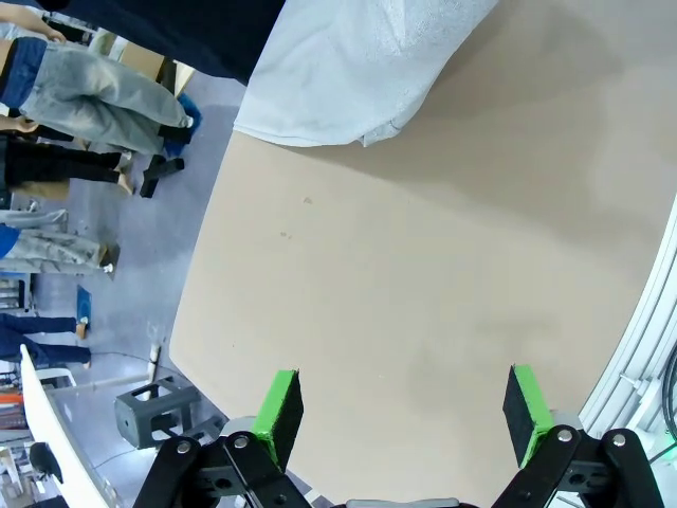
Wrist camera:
> Estimate the camera's range to the surface at x=305, y=384. Measure in millimetres.
It's 499 millimeters away.
> Estimate the camera's range to the surface at x=229, y=305. Measure in millimetres.
It's 571 millimeters away.
> Estimate the camera's range to the surface at x=570, y=375. Measure in millimetres.
It's 329 millimeters away.
> Estimate the camera's range to the surface at x=58, y=128. Measure in millimetres.
It's 1451 millimeters away.
> Estimate the camera's range to the surface at x=518, y=87. Measure in millimetres.
It's 353 millimeters away.
> Estimate the camera's range to the surface at x=222, y=114. Measure in millimetres.
It's 1843 millimeters away.
